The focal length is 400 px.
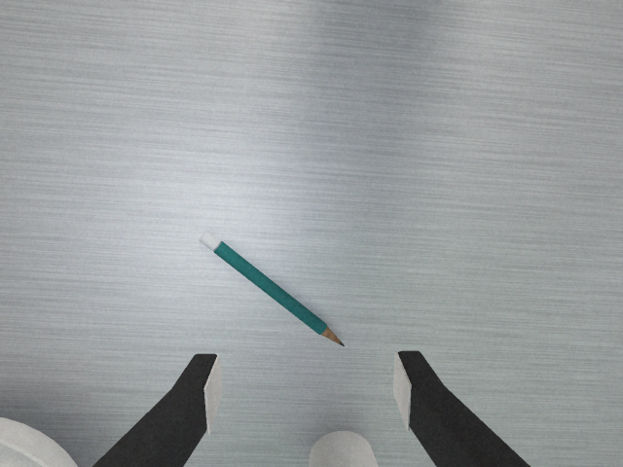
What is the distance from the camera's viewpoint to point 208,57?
9.29 inches

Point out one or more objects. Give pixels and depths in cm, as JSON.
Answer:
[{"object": "pen", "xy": [267, 285], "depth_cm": 26.4}]

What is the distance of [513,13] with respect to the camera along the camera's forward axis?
0.782 ft

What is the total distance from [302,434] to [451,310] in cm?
14.7

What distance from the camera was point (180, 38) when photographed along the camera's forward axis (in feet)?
0.763

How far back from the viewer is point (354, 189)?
260 mm

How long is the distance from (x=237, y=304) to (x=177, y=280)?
4.3cm

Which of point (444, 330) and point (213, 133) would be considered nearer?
point (213, 133)

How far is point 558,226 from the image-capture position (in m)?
0.273

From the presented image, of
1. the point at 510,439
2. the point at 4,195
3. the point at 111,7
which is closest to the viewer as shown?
the point at 111,7

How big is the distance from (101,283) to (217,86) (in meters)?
0.151

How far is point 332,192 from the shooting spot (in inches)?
10.23

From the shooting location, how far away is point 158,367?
28.5 centimetres

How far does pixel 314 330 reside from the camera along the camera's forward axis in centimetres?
27.5

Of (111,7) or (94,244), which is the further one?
(94,244)

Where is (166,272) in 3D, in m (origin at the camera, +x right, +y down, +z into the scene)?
(-0.097, 0.026, 0.268)

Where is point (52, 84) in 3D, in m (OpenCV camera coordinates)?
(-0.153, -0.088, 0.235)

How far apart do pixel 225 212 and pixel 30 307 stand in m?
0.148
